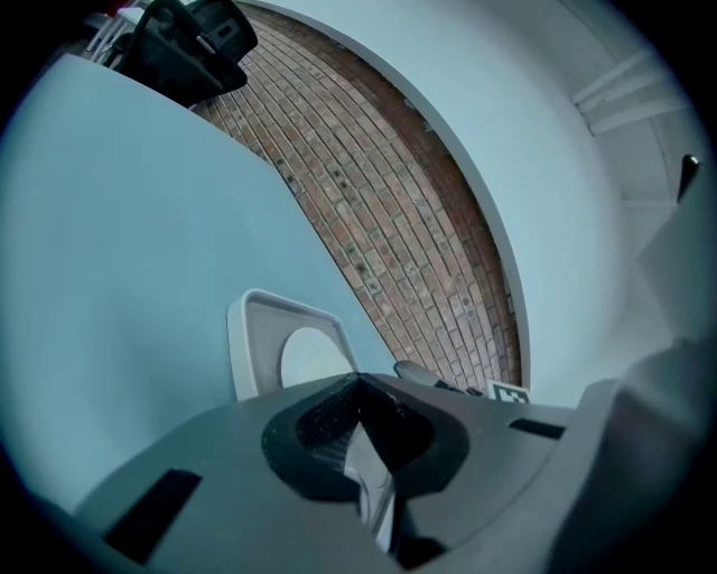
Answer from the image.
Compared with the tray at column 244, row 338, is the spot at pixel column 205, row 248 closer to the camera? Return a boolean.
False
